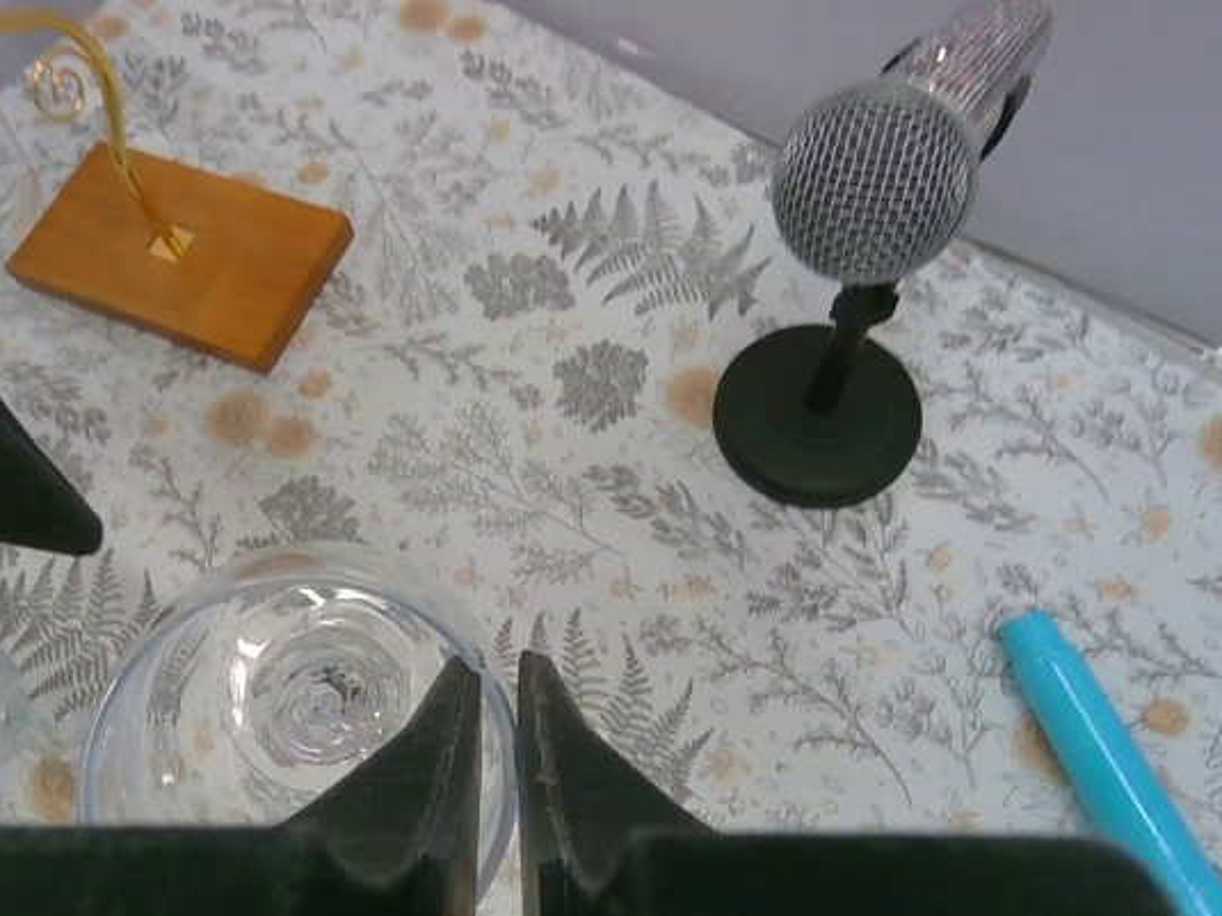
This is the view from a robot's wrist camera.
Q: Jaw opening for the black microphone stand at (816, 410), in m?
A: 0.113
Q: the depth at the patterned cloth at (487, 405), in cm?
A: 54.9
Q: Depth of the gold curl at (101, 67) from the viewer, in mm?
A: 497
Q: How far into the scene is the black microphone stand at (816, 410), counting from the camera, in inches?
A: 19.7
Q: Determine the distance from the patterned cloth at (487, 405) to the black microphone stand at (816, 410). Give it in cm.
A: 19.1
